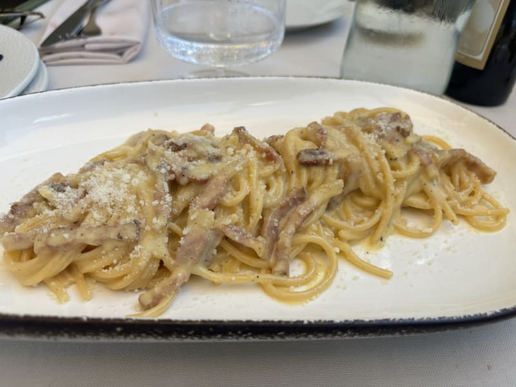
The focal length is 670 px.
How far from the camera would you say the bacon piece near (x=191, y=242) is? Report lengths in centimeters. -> around 29cm
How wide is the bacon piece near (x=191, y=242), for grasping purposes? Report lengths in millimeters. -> around 15mm
